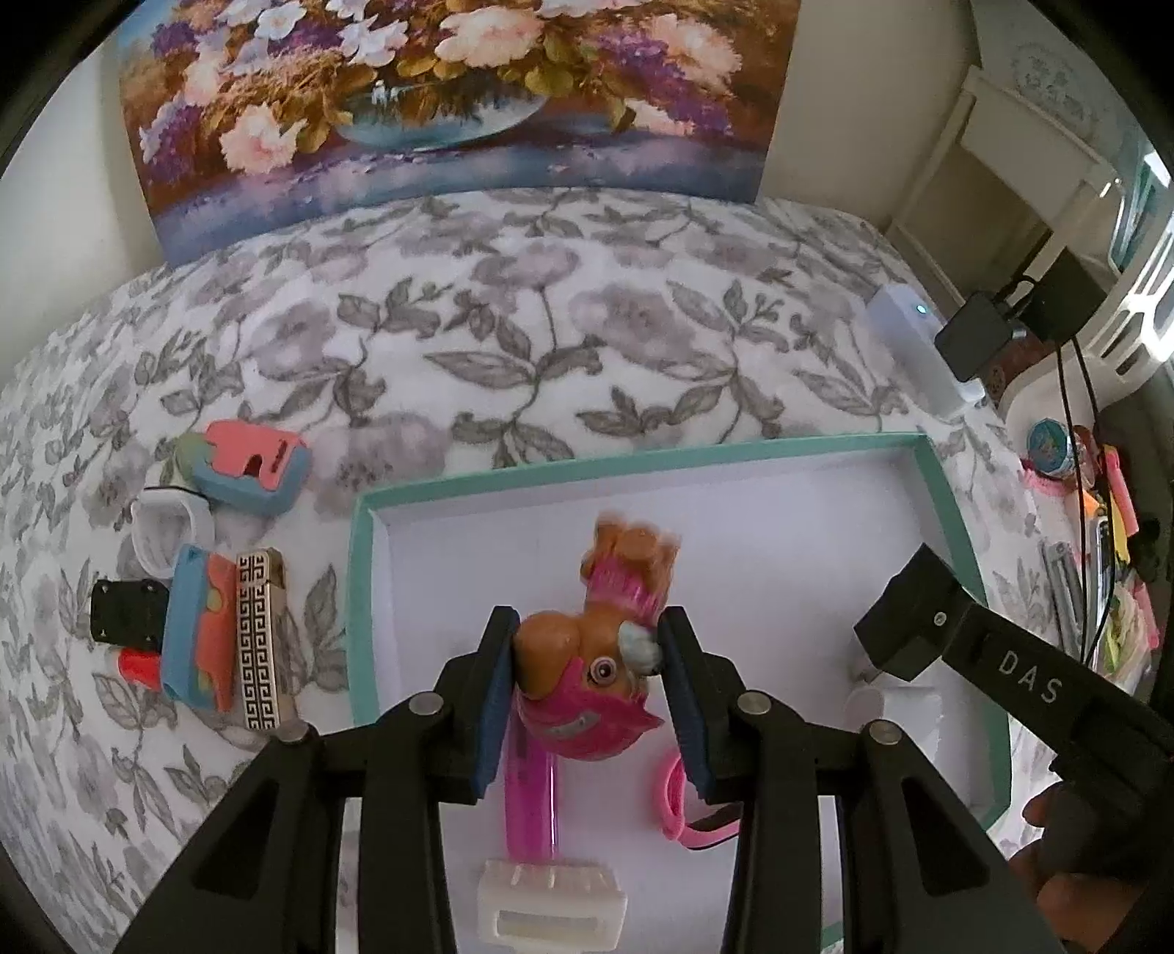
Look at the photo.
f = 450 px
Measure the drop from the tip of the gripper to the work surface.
5.0 centimetres
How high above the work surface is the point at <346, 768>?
10.5 centimetres
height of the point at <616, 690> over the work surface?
7.3 centimetres
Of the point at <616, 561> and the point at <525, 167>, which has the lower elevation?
the point at <525, 167>
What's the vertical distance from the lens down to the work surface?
18.3 centimetres
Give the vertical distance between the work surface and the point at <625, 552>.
6.9 centimetres
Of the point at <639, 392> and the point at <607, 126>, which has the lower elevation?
the point at <639, 392>
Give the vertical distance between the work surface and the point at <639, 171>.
1.8 centimetres
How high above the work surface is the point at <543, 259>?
0.0 centimetres
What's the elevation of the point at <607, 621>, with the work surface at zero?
7.1 centimetres
